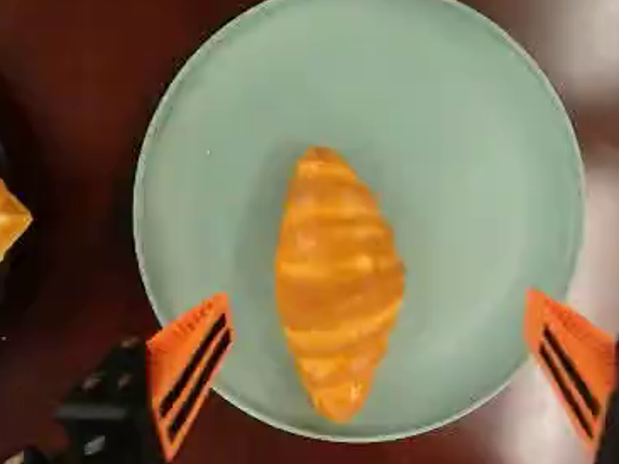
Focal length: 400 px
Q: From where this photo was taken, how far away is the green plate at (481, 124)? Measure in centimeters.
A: ~22.4cm
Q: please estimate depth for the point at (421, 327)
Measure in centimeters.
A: ~23.6cm
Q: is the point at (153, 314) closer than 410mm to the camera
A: yes
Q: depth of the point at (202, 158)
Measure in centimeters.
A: ~21.9cm
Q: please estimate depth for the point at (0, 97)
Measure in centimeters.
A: ~22.4cm
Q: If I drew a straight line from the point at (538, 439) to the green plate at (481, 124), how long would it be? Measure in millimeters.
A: ~210mm
